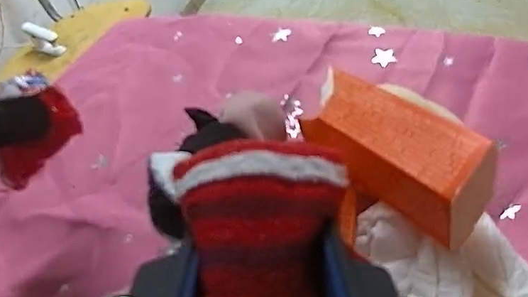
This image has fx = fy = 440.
Prompt: Guess how far the orange box at (409, 157) is from the lens.
1) 14.7 in
2) 5.5 in
3) 23.9 in
4) 9.0 in
Response: 2)

Prompt: Verify: width of the orange box at (409, 157) > 0.7 in?
1) Yes
2) No
Response: 1)

